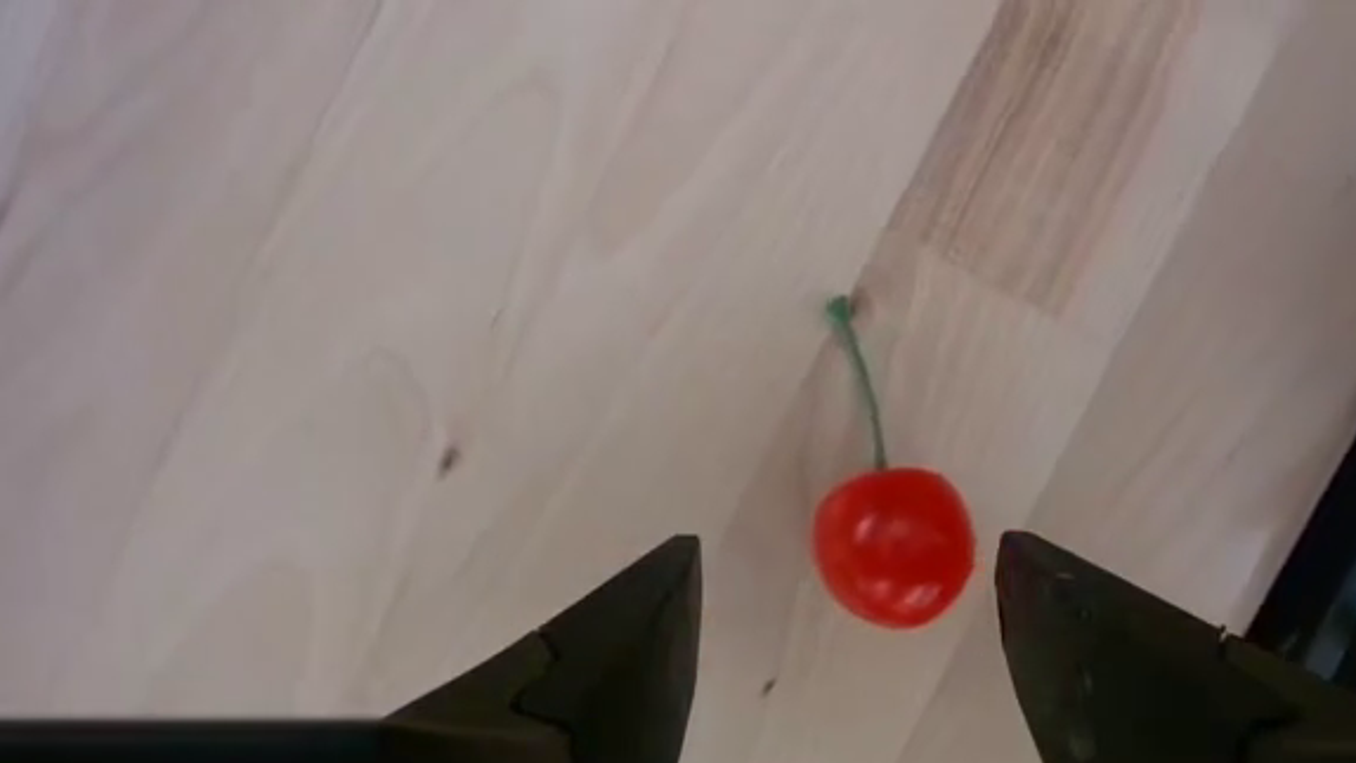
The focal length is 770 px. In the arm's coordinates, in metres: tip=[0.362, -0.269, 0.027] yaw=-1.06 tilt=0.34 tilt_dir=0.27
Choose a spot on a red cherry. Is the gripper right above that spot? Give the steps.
Red cherry: at (896, 549)
Spot straight below the gripper: (817, 550)
Gap right in the image ≈ 0.011 m
Gap up in the image ≈ 0.001 m
Image right, in the arm's axes = (cos(yaw), sin(yaw)) = (cos(-1.06), sin(-1.06)) = (0.489, -0.872)
Image up, in the arm's axes = (-sin(yaw), cos(yaw)) = (0.872, 0.489)
Move = gap right · image right + gap up · image up = 0.011 · (0.489, -0.872) + 0.001 · (0.872, 0.489) = (0.006, -0.009) m
New position = tip + move = (0.362, -0.269) + (0.006, -0.009) = (0.368, -0.278) m
Length of the move = √(0.006² + (-0.009)²) = 0.011 m
Lined up (within 0.02 m)? 0.011 < 0.02, so yes
